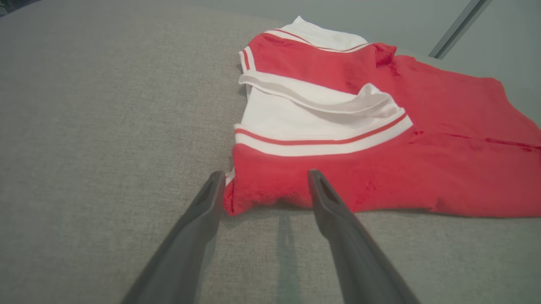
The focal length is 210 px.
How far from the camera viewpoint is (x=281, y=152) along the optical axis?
0.437 ft

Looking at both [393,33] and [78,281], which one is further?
[393,33]

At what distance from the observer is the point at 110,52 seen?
0.20 m

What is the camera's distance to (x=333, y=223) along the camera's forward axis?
0.249 ft

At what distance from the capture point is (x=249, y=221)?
0.428 ft

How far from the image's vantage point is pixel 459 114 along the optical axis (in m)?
0.23

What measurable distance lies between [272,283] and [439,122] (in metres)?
0.23

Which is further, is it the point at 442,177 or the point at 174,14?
the point at 174,14

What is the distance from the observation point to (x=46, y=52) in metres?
0.18

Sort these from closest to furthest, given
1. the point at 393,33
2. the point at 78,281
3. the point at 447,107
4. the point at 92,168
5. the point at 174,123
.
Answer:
the point at 78,281
the point at 92,168
the point at 174,123
the point at 447,107
the point at 393,33

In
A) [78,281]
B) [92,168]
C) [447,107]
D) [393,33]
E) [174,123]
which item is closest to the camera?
[78,281]

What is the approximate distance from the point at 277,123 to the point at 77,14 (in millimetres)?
298

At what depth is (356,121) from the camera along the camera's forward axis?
168 millimetres

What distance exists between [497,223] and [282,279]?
0.19m

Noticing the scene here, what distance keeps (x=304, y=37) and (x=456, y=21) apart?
0.64 meters

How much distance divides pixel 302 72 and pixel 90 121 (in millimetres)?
191

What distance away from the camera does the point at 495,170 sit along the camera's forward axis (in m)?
0.19

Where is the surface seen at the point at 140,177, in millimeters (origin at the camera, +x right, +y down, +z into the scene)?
(-83, 10, 131)

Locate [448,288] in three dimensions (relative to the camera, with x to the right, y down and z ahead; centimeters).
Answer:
(12.3, 8.7, 13.4)

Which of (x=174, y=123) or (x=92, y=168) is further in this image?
(x=174, y=123)

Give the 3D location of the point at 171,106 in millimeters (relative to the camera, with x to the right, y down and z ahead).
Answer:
(-80, -45, 166)

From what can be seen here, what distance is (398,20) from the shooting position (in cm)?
56.9

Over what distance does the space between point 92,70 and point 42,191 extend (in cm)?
11.9
